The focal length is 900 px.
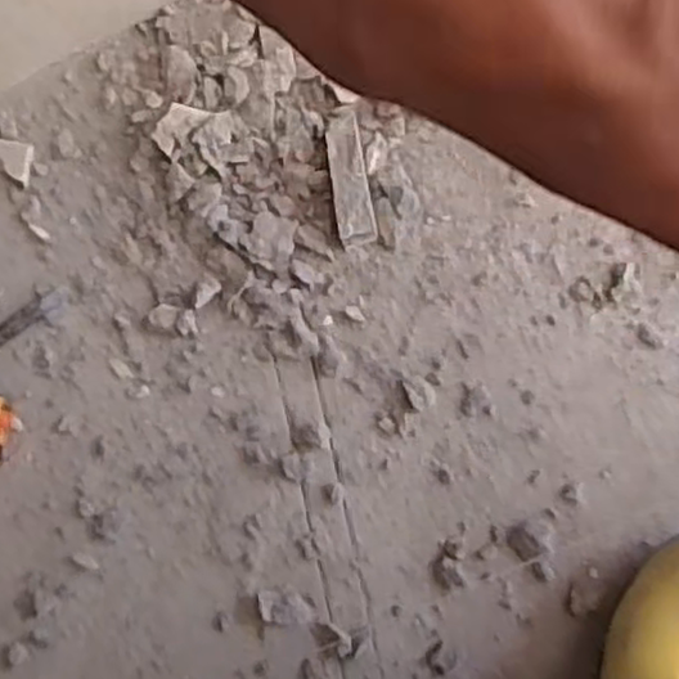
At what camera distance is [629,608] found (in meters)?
0.610

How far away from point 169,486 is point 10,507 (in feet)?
0.405

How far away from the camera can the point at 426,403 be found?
65.1cm

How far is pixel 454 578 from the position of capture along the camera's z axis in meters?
0.643

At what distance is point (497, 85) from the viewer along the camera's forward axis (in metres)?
0.175

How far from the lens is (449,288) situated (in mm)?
649

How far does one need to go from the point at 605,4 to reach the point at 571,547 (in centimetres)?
52.5

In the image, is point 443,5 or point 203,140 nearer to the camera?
point 443,5

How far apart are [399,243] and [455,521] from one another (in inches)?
8.03

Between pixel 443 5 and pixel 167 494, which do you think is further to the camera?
pixel 167 494

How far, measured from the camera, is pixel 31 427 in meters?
0.663

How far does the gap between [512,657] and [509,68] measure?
0.556m

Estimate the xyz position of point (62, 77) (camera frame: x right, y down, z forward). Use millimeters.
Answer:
(-207, -195, 671)

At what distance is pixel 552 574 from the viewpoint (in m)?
0.636

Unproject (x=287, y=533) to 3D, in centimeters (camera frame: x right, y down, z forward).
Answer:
(-3.8, 14.1, 64.7)

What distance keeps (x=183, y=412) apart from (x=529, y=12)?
527mm

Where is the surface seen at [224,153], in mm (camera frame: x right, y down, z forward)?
(-84, -136, 662)

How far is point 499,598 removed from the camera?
2.118 ft

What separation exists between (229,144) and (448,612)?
14.77 inches

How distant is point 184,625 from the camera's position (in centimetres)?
64.4

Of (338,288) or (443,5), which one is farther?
(338,288)
